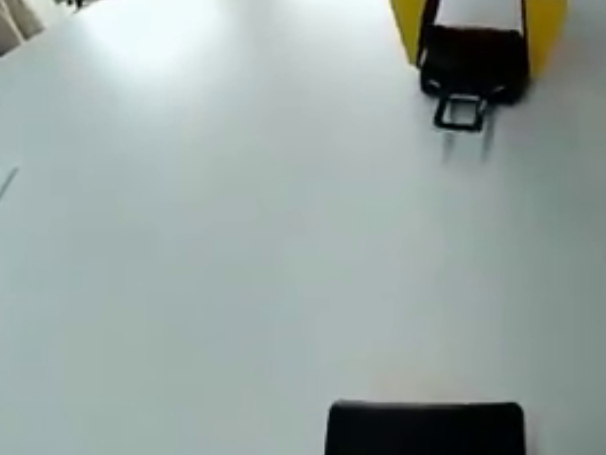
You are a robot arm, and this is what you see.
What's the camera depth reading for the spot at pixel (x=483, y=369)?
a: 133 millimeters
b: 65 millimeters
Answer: a
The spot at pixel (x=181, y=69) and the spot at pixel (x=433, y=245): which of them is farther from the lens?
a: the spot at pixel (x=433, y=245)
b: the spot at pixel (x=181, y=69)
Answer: b
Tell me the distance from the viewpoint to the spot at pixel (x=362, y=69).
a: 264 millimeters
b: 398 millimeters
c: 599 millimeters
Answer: a
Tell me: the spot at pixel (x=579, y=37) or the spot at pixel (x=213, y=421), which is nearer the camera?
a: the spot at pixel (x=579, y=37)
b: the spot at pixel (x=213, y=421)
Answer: b
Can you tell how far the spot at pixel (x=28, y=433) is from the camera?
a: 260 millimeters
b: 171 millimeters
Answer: b
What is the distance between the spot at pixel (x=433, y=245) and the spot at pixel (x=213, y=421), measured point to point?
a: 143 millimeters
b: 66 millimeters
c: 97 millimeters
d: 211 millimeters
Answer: c
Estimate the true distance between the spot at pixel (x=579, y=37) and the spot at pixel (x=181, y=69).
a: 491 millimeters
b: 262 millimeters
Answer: b
